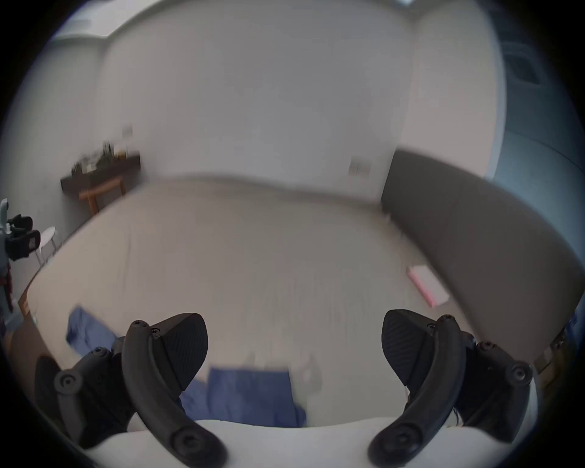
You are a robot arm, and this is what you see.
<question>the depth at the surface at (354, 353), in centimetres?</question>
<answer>about 36.2 cm</answer>
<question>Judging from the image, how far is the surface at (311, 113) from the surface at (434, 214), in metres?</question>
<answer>about 1.037 m</answer>
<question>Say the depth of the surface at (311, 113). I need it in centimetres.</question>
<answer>about 104.8 cm</answer>
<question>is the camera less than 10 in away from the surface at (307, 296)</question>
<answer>no</answer>
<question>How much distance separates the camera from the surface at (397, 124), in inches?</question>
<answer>about 41.0 in</answer>
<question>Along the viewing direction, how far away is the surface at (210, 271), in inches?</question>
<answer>about 20.8 in</answer>
